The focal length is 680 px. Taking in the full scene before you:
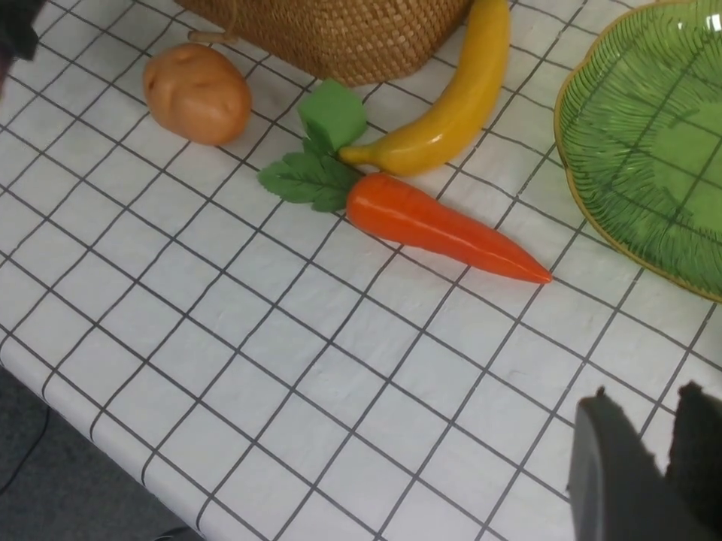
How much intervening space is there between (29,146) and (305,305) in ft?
0.908

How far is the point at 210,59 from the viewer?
0.501 m

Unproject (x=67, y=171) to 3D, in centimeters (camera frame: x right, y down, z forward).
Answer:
(-22.9, -7.7, 54.3)

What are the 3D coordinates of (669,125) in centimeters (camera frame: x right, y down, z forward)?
(22.0, -10.3, 48.6)

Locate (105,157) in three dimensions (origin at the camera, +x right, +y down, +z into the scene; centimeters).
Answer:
(-20.0, -8.9, 54.4)

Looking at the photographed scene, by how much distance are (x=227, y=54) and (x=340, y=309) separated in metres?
0.254

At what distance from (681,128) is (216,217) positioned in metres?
0.341

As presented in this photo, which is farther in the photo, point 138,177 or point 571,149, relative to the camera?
point 138,177

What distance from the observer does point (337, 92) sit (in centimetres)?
49.8

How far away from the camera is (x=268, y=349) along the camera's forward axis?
0.455 m

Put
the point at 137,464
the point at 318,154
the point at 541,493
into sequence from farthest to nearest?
the point at 318,154 > the point at 137,464 > the point at 541,493

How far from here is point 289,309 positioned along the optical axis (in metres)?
0.466

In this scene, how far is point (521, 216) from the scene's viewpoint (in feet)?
1.545

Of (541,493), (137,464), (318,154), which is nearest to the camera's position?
(541,493)

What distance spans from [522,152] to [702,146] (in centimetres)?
12.4

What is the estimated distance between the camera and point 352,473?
1.352ft

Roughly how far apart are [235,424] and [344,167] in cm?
19.3

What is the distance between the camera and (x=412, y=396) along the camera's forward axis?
16.83 inches

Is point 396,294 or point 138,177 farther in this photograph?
point 138,177

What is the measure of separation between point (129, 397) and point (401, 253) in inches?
8.06

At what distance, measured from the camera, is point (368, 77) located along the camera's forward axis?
530 millimetres

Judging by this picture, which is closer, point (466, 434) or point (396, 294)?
point (466, 434)

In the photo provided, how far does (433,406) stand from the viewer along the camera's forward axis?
42.3 centimetres
